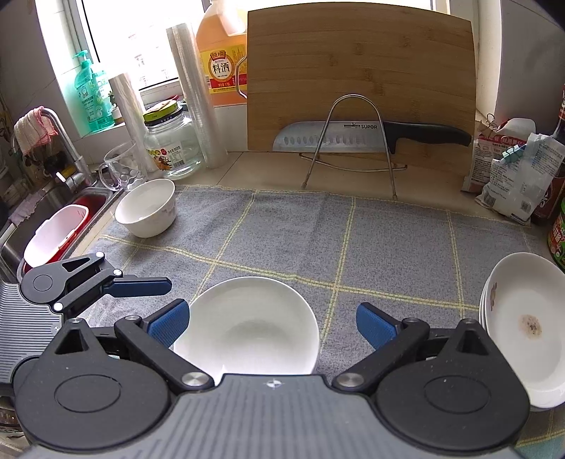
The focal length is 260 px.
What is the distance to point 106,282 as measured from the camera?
179 millimetres

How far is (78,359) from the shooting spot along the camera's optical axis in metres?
0.053

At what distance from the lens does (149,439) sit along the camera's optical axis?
35 mm

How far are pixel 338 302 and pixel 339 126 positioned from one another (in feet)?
0.771

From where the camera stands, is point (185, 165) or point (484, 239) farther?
point (185, 165)

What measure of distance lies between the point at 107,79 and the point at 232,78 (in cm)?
48.2

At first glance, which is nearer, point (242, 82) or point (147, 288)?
point (147, 288)

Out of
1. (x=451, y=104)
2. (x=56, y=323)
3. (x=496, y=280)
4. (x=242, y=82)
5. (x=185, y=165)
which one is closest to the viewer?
(x=56, y=323)

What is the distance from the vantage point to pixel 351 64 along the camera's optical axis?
0.296 m

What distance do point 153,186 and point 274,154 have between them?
24.1 centimetres

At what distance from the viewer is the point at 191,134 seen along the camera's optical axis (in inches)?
18.22

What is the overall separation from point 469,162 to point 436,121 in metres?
0.076

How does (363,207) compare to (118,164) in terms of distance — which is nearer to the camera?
(363,207)

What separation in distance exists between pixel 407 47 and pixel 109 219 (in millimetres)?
594

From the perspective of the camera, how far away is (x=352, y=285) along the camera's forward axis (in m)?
0.274

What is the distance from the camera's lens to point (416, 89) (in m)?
0.277

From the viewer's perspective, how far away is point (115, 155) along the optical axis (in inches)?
18.55

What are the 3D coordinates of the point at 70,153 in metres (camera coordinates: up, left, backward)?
(0.240, 0.548, -0.522)

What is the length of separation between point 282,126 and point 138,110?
327mm

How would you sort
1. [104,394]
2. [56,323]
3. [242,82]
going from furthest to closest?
[242,82] > [56,323] > [104,394]

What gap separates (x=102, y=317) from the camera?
28.3cm

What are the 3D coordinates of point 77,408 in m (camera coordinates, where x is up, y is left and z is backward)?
(-0.037, 0.043, -0.037)

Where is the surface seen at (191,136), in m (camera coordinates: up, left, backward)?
(0.205, 0.160, -0.466)
